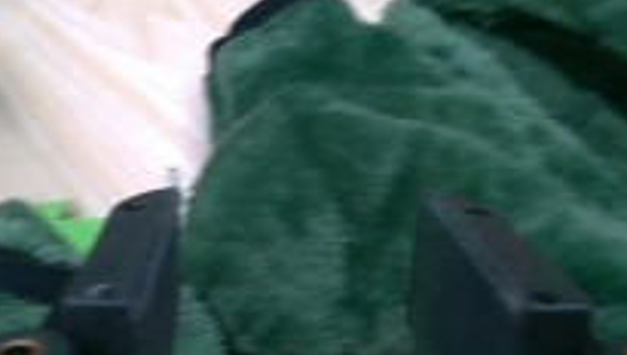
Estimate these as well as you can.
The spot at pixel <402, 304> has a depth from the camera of 147 millimetres.
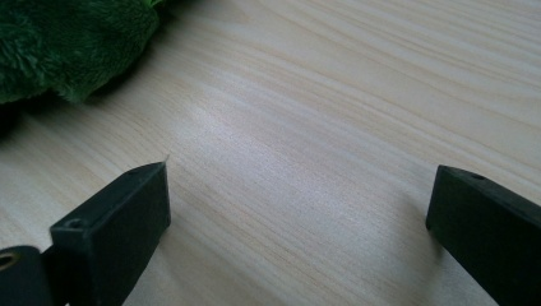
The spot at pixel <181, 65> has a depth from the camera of 132 millimetres.
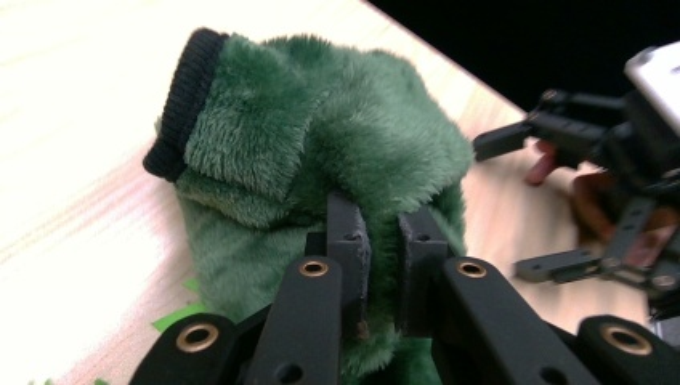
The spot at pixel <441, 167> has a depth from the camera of 95 millimetres.
